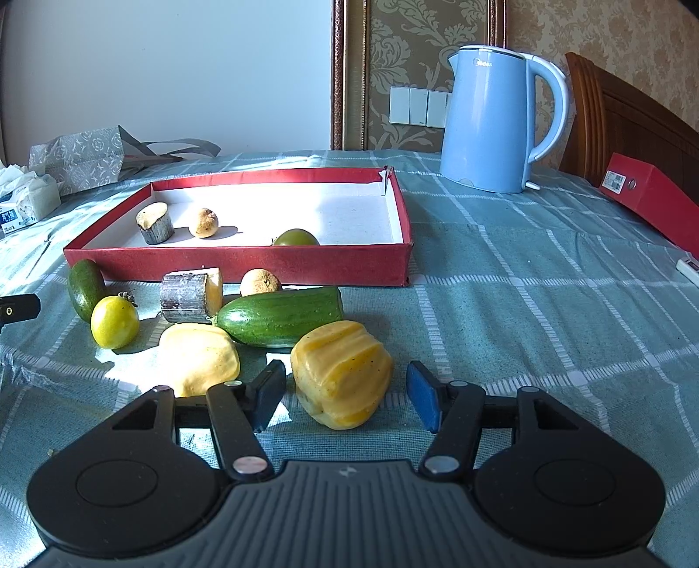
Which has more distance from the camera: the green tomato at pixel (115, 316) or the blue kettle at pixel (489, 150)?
the blue kettle
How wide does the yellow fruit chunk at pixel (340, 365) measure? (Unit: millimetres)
43 millimetres
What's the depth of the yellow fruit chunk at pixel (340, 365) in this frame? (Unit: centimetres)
12.5 centimetres
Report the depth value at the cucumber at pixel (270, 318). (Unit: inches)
6.7 inches
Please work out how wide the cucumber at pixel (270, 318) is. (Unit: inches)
1.2 inches
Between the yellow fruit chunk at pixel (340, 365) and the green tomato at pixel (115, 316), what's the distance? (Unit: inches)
5.8 inches
